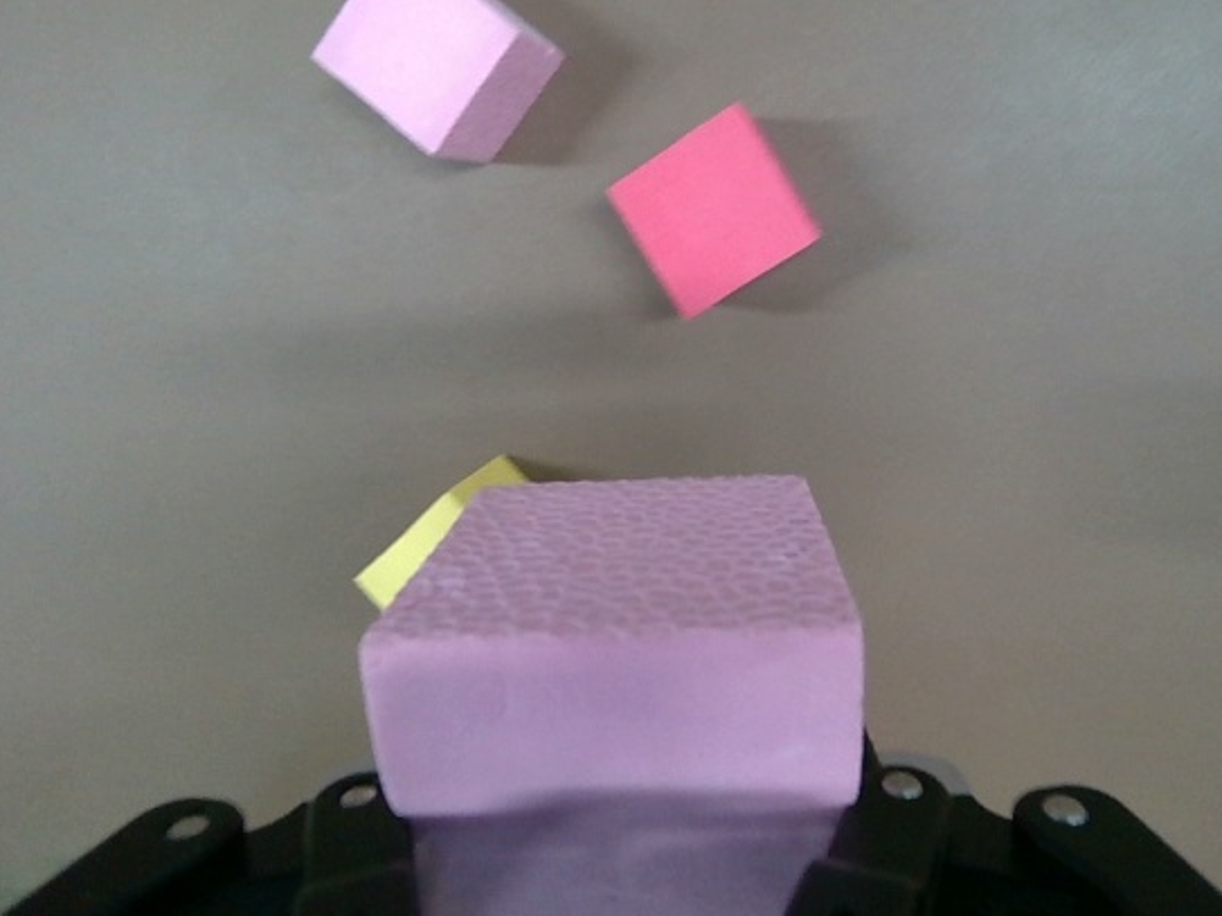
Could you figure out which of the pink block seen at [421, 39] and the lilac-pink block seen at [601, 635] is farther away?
the pink block
